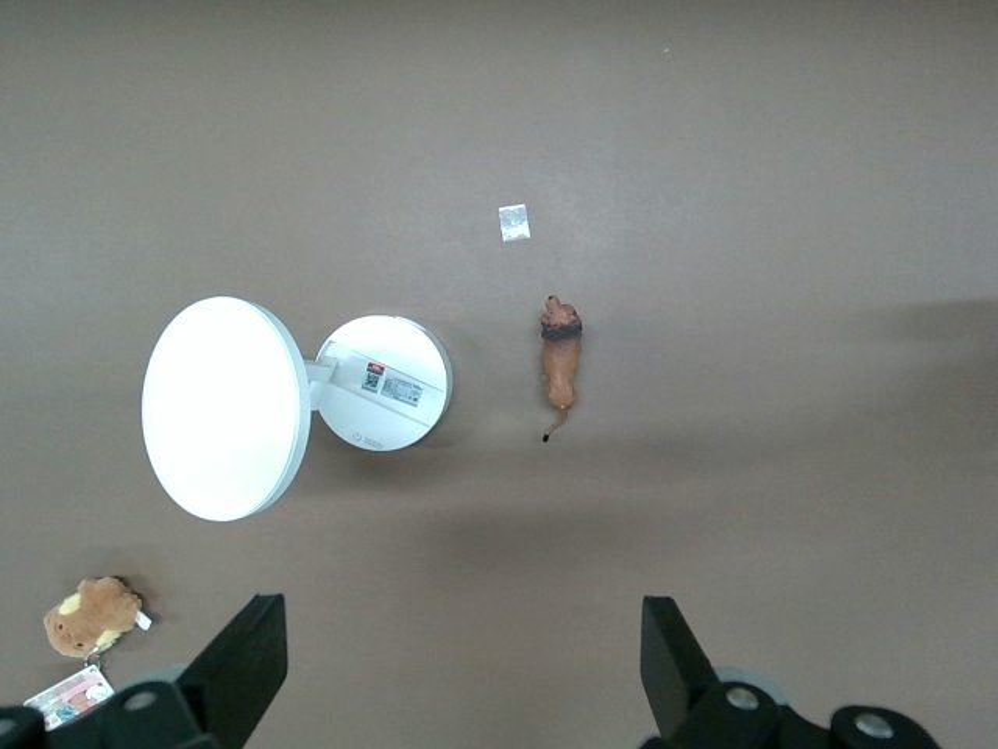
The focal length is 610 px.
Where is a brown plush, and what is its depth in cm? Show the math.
Pixel: (95, 615)
Edge pixels: (75, 594), (113, 643)
Size in pixels = √((113 − 75)² + (643 − 594)²) = 62 px
Actual size ≈ 5.8 cm
Distance from the camera = focal length × actual size / size in pixels = 610 × 5.8 / 62 = 57.1 cm
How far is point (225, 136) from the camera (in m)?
0.535
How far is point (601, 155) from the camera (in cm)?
52.2
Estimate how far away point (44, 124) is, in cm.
54.2
